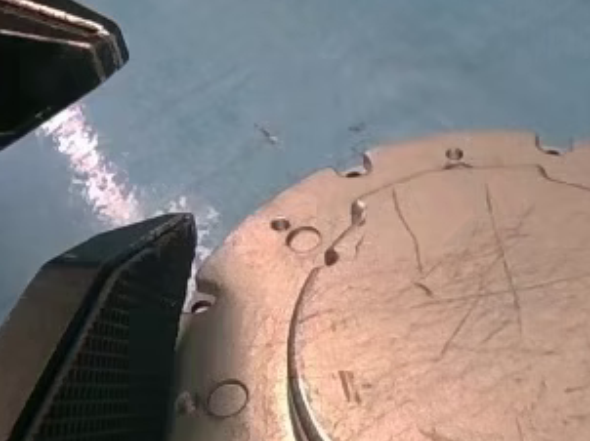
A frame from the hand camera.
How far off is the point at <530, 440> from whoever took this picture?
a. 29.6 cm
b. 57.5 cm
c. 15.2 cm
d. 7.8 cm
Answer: d
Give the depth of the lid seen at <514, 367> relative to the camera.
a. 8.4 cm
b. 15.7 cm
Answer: a
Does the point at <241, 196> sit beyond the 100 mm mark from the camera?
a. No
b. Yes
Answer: b
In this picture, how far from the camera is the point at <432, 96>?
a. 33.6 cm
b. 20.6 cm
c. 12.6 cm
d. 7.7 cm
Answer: b
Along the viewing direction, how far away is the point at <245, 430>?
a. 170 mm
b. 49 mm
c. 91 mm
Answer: c
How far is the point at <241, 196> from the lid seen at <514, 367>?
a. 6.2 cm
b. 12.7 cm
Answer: b
